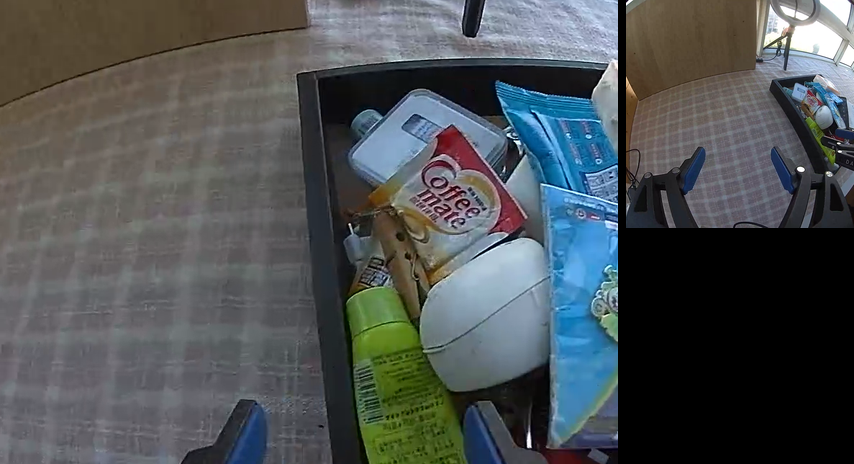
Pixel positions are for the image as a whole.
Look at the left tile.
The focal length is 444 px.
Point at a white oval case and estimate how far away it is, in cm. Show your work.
Location: (489, 322)
Endpoints: (422, 345), (548, 295)
Apparent size = sqrt((548 - 422)^2 + (345 - 295)^2) = 136 px
True size: about 5.2 cm
Depth = focal length * true size / apparent size = 444 * 5.2 / 136 = 17.0 cm
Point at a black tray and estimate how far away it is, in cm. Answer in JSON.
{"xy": [324, 275], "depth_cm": 20.3}
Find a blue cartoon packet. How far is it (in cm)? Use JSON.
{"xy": [604, 319], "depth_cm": 14.8}
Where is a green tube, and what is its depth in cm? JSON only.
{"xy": [421, 463], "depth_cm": 16.7}
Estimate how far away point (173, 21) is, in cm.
31.5
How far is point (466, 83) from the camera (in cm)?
26.0
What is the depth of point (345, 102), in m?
0.27
